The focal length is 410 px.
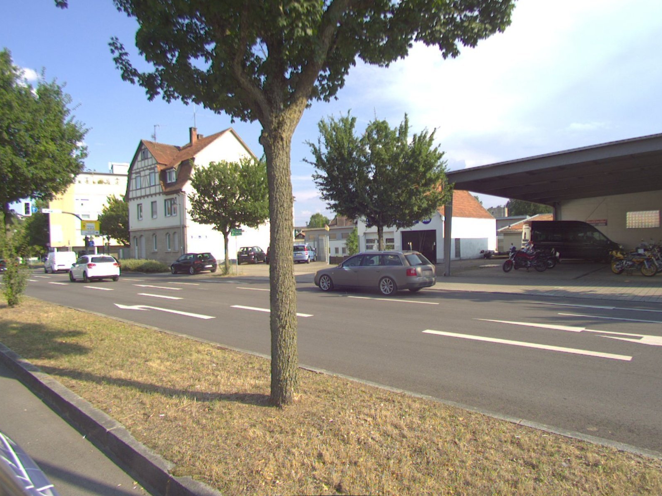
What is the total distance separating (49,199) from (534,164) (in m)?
17.1

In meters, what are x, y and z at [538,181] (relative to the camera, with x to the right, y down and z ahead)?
(10.38, -3.26, 20.47)

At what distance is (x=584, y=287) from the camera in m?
14.0

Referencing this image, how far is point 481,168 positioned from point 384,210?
4.92 metres

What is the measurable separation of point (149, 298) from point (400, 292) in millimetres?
8590

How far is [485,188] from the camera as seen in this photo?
22244mm

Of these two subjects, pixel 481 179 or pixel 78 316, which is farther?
pixel 481 179

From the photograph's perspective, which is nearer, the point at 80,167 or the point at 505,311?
the point at 505,311

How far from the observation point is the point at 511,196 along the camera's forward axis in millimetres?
26159

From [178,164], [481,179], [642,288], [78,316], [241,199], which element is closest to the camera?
[78,316]

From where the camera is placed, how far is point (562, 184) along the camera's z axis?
2329cm

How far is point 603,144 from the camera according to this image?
15.2 metres

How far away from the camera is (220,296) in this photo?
47.9 ft

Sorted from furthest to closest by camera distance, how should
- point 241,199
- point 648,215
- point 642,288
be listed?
point 648,215 > point 241,199 > point 642,288

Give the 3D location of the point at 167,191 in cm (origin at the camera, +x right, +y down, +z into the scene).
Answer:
(-1440, -487, 3664)

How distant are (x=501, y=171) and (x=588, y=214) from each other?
2005cm

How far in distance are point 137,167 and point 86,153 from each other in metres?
31.4

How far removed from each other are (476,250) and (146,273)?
27221 mm

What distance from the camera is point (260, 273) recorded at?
28072mm

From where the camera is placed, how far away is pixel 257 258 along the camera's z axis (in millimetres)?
35797

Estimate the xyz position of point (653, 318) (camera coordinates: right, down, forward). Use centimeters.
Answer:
(652, 139, 822)

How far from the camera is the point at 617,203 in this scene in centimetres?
3130

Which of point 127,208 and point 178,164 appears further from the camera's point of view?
point 127,208
